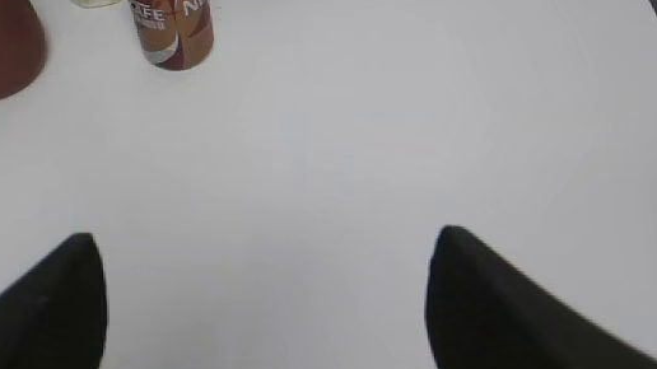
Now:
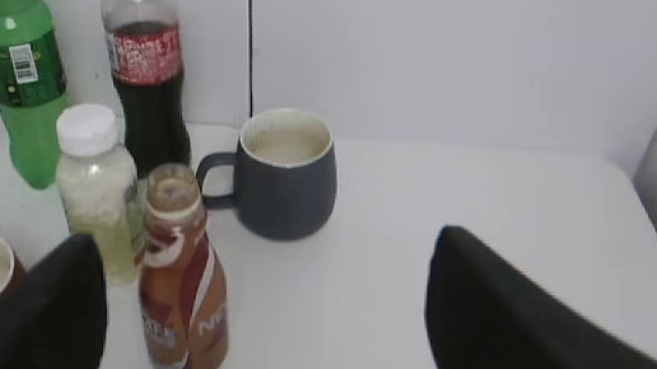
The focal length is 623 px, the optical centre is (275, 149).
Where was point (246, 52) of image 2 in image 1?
out of view
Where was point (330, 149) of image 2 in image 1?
out of view
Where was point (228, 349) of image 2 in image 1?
[214, 42]
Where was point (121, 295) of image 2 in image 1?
[110, 14]
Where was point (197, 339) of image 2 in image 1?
[184, 19]
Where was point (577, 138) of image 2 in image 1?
out of view
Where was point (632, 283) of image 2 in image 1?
out of view
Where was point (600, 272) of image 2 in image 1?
out of view
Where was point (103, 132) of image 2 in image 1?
out of view
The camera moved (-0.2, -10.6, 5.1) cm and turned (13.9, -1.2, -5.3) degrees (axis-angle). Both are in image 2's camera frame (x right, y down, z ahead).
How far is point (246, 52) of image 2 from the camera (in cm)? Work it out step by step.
Match in image 1: out of view, so can't triangulate
Estimated depth: about 59.4 cm
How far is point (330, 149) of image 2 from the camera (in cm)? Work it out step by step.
Match in image 1: out of view, so can't triangulate
Estimated depth: about 49.1 cm
